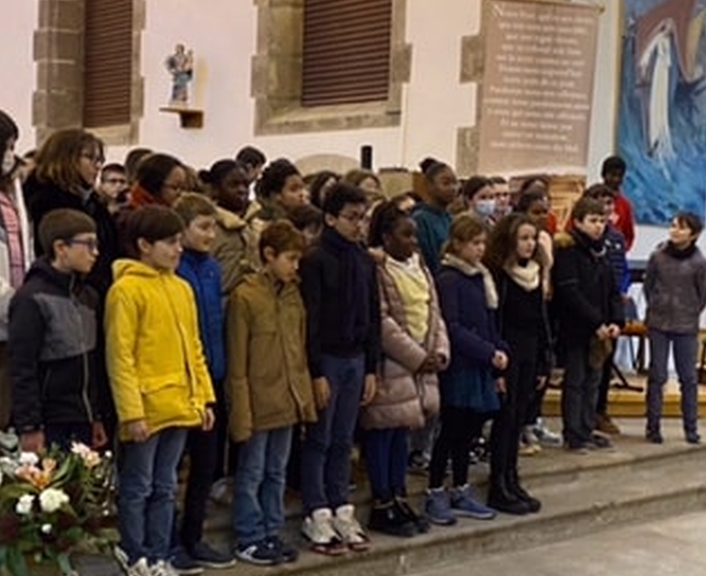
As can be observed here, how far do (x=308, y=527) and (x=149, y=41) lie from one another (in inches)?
300

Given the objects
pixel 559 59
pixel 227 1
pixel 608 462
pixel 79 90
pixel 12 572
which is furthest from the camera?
pixel 79 90

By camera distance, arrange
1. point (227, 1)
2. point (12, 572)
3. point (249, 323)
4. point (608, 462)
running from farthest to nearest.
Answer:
point (227, 1), point (608, 462), point (249, 323), point (12, 572)

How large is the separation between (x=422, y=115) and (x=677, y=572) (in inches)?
187

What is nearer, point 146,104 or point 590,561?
point 590,561

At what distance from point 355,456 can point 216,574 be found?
5.35 ft

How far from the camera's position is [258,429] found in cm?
429

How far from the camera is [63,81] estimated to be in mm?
12508

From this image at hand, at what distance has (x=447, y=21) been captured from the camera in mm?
9053

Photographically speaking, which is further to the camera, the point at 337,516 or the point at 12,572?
the point at 337,516

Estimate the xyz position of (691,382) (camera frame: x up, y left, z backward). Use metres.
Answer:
(-0.54, -1.94, -7.31)

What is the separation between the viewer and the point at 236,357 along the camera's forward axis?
4.29 metres

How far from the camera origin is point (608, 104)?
9326mm

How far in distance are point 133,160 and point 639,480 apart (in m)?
3.10

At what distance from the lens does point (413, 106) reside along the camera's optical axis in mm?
9238

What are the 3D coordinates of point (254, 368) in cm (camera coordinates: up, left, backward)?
(-28, 35, -430)

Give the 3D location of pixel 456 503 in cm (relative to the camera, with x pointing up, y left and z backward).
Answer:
(-94, -44, -544)

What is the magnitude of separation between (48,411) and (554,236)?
373 cm

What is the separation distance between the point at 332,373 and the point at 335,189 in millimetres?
683

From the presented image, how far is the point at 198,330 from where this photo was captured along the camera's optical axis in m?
4.11

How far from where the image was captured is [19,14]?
41.7 ft

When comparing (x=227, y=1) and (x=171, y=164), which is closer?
(x=171, y=164)

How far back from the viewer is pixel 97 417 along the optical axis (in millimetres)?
3845
